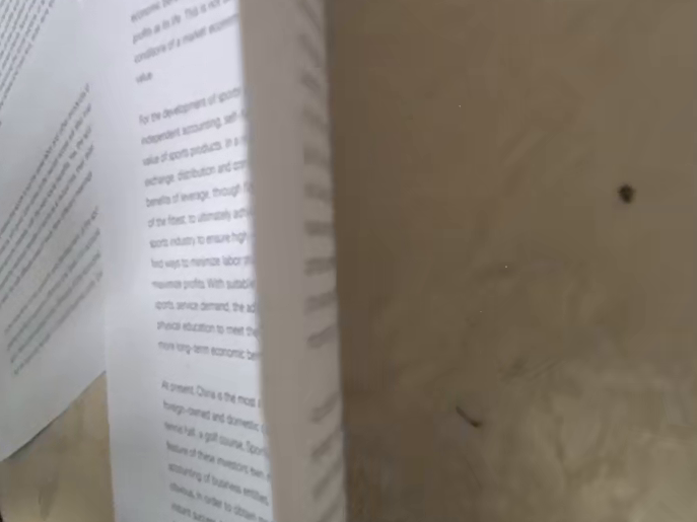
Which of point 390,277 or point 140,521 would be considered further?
point 140,521

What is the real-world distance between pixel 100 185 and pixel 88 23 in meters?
0.056

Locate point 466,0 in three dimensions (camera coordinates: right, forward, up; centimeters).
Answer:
(2.4, 14.4, 5.1)

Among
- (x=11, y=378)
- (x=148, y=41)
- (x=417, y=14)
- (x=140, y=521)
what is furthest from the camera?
(x=11, y=378)

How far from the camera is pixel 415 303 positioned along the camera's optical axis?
0.520 feet

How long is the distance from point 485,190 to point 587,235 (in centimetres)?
2.3

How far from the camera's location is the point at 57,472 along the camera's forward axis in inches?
11.29

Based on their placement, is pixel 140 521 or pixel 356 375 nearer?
pixel 356 375

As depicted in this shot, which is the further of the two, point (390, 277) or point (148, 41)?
point (148, 41)

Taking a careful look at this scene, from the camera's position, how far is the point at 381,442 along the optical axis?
168mm

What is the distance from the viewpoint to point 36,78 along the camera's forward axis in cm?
27.3

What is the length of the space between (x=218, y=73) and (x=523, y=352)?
0.375 feet

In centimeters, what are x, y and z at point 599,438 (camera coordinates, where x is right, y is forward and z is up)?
(4.6, 13.4, -3.1)

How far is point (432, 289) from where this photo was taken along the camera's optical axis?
15.5 cm

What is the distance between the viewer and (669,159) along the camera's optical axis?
4.80 inches

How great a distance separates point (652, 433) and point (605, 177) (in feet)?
0.143

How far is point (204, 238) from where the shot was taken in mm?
207

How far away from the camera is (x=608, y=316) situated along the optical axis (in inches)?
5.15

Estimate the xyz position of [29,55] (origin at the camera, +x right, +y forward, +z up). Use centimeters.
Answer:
(-13.5, 27.5, 8.1)

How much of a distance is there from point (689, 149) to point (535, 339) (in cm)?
4.3

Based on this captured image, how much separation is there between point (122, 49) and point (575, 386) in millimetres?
177

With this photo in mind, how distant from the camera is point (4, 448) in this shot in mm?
319

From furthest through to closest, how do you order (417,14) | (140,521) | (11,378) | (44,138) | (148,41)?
1. (11,378)
2. (44,138)
3. (140,521)
4. (148,41)
5. (417,14)
